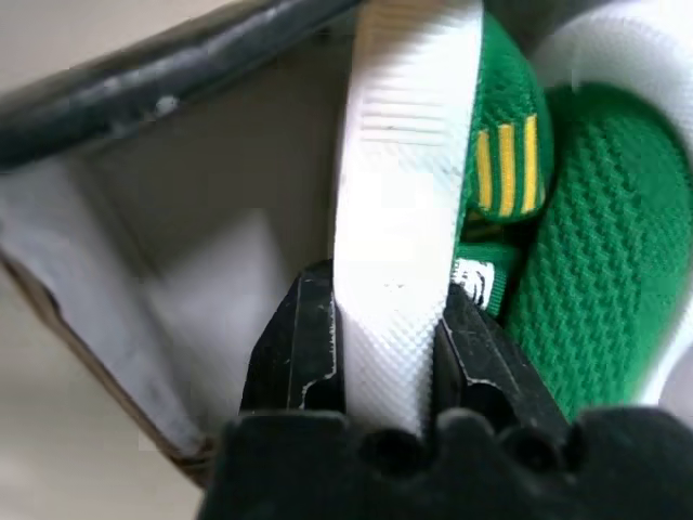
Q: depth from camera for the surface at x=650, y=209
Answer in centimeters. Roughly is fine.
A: About 7 centimeters.
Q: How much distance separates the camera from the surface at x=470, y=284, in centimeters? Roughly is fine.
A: I'd say 8 centimeters.
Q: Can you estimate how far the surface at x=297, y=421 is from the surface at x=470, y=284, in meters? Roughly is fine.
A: The distance is about 0.04 meters.
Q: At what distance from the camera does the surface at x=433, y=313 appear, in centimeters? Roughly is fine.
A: It's about 7 centimeters away.
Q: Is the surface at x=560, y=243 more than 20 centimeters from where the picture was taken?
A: nope
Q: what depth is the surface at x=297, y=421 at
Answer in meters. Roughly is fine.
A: Estimated at 0.06 meters.
